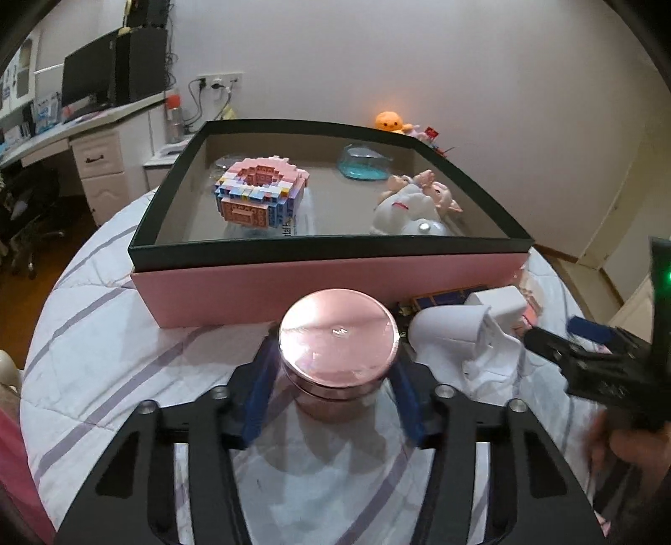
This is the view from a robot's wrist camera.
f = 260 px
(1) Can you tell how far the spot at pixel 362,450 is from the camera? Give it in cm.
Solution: 10.2 cm
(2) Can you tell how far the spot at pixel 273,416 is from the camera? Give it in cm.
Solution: 10.8 cm
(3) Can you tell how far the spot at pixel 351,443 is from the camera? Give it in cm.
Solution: 10.4 cm
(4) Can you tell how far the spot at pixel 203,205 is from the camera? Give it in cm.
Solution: 20.9 cm
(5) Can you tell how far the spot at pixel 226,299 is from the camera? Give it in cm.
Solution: 12.3 cm
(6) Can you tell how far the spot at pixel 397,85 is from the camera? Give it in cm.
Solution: 101.6 cm
